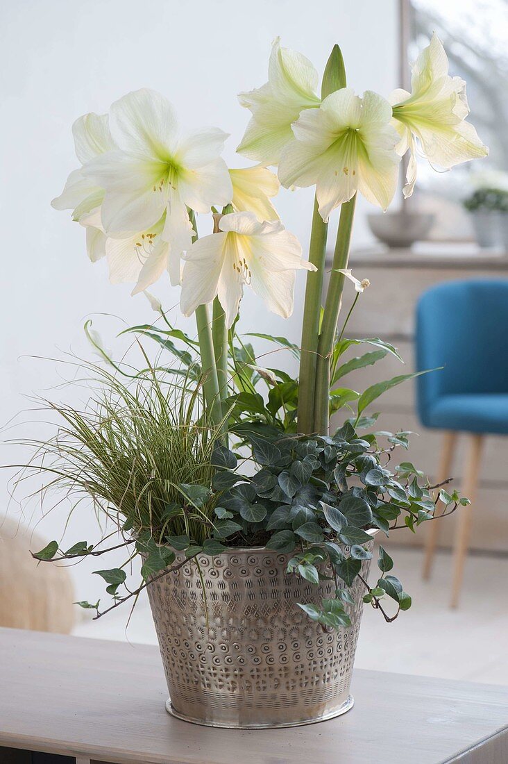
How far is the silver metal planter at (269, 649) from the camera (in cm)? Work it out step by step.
Endpoints: (151, 612), (363, 612)
Physical size ≈ 17.0 cm
Size in pixels = 363 - 151 = 212 px
Focal length ≈ 1750 px
Distance = focal length × physical size / size in pixels = 1750 × 17.0 / 212 = 140.3 cm
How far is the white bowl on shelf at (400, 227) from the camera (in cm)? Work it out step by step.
Endpoints: (367, 223), (433, 223)
Physical size ≈ 24.4 cm
Size in pixels = 433 - 367 = 66 px
Distance = focal length × physical size / size in pixels = 1750 × 24.4 / 66 = 647.0 cm
